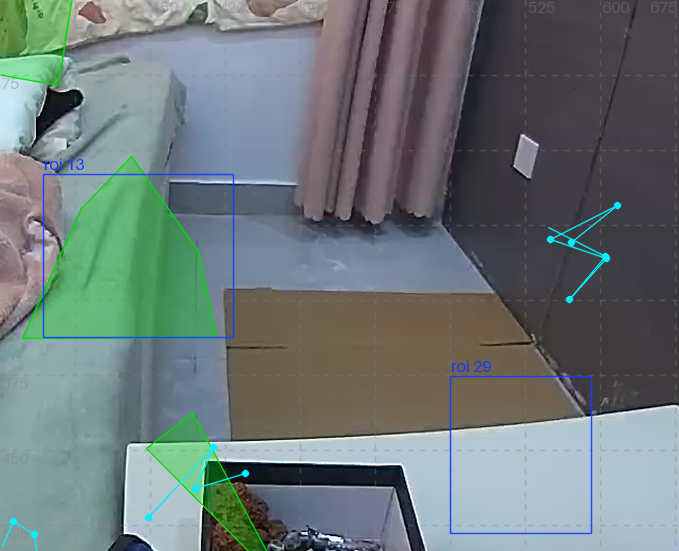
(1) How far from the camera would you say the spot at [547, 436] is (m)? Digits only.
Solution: 0.45
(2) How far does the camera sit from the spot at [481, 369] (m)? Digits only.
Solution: 1.31
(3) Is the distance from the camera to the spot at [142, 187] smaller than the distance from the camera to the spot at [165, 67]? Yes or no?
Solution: yes
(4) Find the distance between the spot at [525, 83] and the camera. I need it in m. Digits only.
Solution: 1.50
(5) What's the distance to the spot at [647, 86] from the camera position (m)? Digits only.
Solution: 1.05
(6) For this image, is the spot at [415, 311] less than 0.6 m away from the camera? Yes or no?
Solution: no
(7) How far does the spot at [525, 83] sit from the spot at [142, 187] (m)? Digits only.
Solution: 1.02
